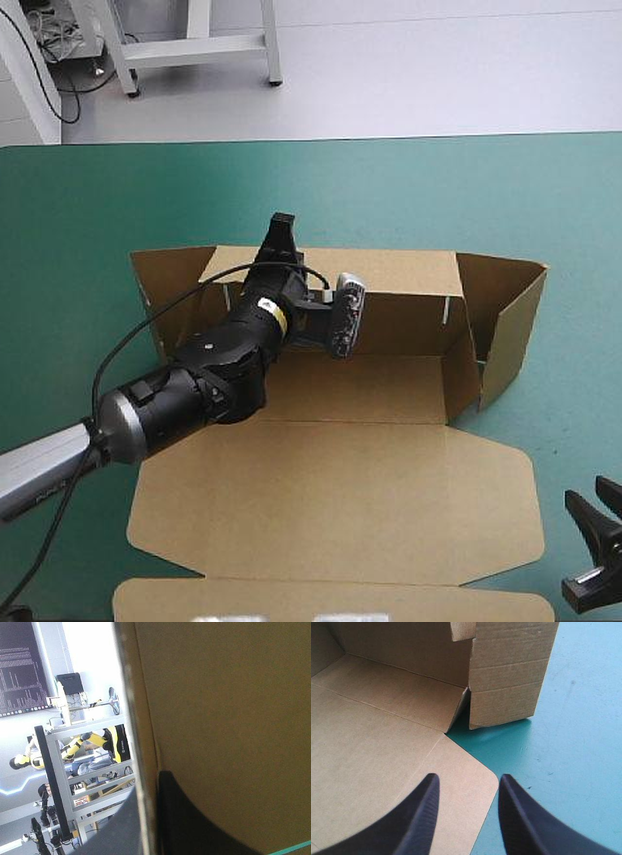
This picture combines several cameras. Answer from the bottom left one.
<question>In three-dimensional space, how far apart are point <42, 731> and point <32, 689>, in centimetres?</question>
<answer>Approx. 376.7 cm</answer>
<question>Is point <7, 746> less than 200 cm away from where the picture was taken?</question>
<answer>No</answer>
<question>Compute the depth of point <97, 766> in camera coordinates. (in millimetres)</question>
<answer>Approx. 3580 mm</answer>
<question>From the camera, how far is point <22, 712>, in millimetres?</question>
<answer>Approx. 4719 mm</answer>
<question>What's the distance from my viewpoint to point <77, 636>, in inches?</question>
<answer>Approx. 178.4 in</answer>
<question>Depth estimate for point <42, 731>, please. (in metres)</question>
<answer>Approx. 1.504 m</answer>
